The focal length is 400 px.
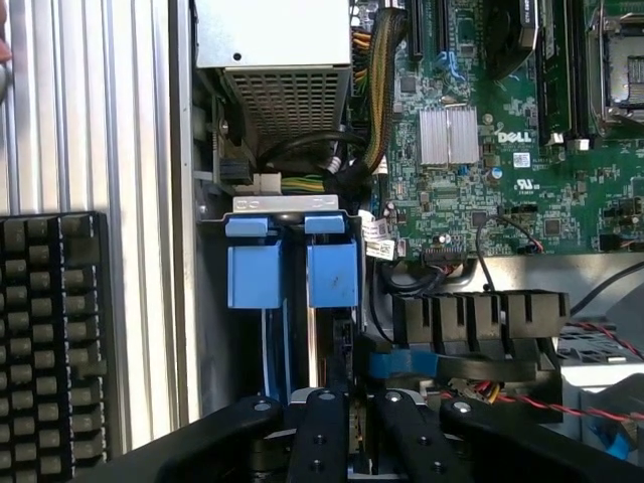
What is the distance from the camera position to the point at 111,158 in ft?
1.074

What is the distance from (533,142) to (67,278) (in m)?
0.370

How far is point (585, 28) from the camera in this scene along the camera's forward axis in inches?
12.10

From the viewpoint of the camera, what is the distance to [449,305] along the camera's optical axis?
0.232 m

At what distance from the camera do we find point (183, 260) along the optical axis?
0.503 ft

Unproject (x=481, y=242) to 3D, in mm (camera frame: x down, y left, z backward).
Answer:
(-3, -125, -309)

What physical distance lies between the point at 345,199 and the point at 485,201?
0.128m

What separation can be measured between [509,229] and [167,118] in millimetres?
293

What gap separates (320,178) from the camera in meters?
0.239

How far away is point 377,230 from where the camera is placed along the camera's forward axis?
0.800 feet

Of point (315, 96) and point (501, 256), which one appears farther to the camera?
point (501, 256)

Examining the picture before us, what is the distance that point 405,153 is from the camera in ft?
1.009

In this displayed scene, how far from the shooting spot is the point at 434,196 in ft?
1.011

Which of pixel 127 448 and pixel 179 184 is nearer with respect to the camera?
pixel 179 184

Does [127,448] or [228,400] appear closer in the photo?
[228,400]

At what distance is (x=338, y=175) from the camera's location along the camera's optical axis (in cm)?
24.0

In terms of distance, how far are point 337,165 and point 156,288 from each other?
180 mm

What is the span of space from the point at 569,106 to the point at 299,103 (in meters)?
0.208

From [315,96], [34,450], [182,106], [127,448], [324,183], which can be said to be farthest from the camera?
[127,448]

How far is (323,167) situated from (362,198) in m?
0.069

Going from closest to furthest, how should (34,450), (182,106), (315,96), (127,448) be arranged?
(182,106) → (315,96) → (34,450) → (127,448)

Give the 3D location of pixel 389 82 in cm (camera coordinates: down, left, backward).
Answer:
(-9.5, -4.0, -22.9)

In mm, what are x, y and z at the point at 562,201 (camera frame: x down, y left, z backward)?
(-35, -191, -310)
